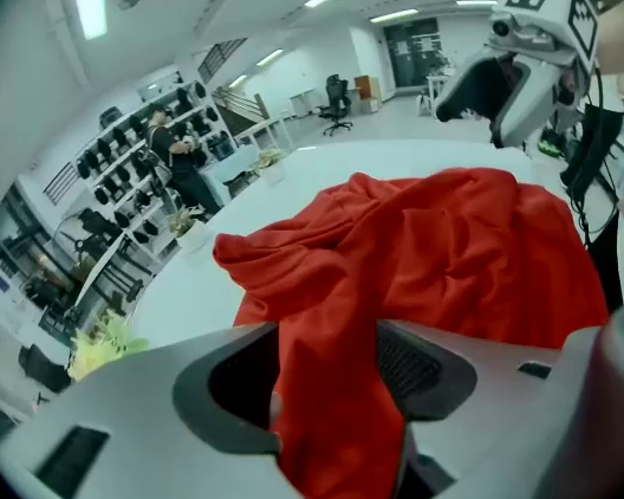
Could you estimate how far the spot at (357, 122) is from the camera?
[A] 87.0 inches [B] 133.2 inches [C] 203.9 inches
B
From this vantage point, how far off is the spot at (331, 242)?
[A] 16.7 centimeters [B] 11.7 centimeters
A
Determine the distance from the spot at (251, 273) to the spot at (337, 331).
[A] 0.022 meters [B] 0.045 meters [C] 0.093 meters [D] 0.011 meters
C
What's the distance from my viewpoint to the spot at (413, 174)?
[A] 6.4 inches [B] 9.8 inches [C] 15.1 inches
B
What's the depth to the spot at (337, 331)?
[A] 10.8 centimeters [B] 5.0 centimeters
A
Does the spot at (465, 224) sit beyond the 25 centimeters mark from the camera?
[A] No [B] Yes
A
